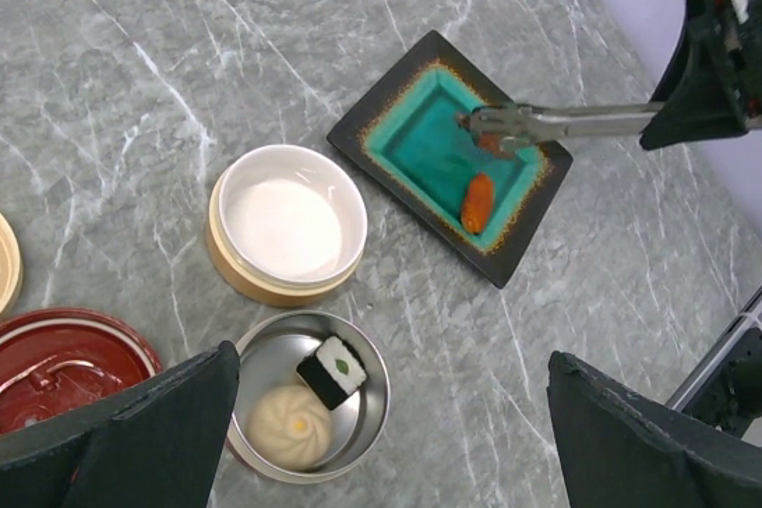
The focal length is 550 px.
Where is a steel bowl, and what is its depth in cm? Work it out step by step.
Pixel: (282, 341)
Endpoints: (302, 484), (318, 313)
Span in pixels = sqrt((318 - 302)^2 + (484 - 313)^2) = 172 px
Real span: about 11.6 cm
Depth = focal length * real span / span in pixels = 550 * 11.6 / 172 = 37.1 cm
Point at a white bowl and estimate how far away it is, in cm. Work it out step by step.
Pixel: (292, 210)
Endpoints: (219, 217), (366, 217)
Span in pixels = 366 - 219 = 147 px
Real span: about 10.6 cm
Depth = focal length * real span / span in pixels = 550 * 10.6 / 147 = 39.7 cm
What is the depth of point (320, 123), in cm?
49.3
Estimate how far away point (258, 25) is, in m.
0.50
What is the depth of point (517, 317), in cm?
52.7
